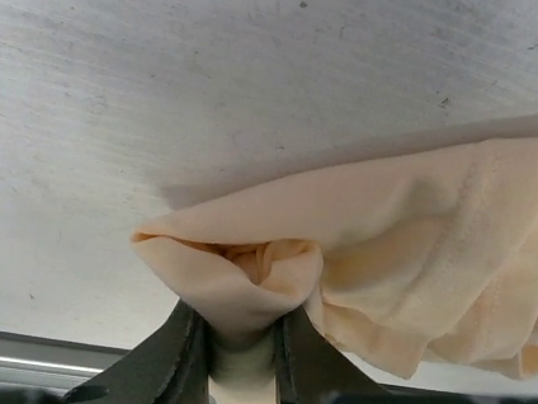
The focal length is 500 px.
Prompt: For alignment with the pale peach cloth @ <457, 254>, what lateral step should the arm take? I need it in cm. Answer in JSON. Count right as positive.
Response: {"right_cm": 5.4}

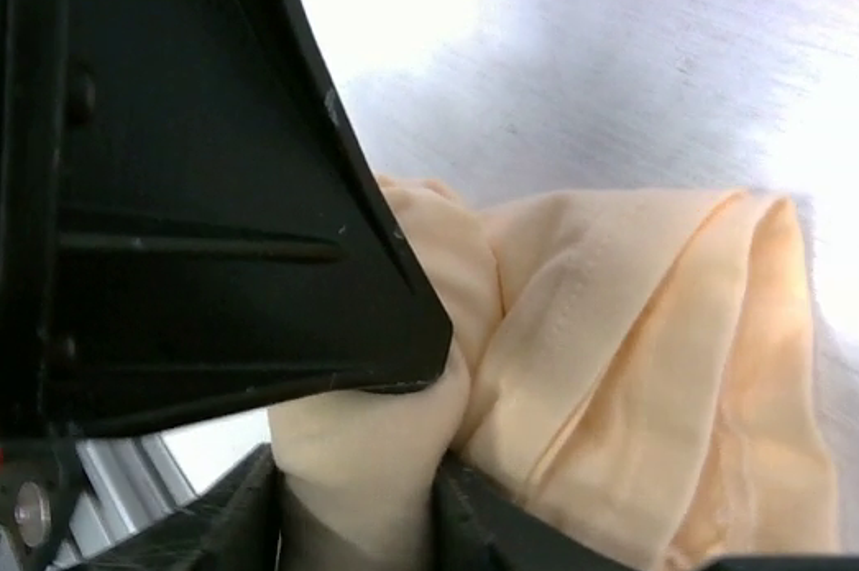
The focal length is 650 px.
Prompt: For alignment with the pale peach cloth @ <626, 381>, what lateral step should the arm take? I need it in cm. Answer in JSON. Positive means right.
Response: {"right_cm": 5.1}

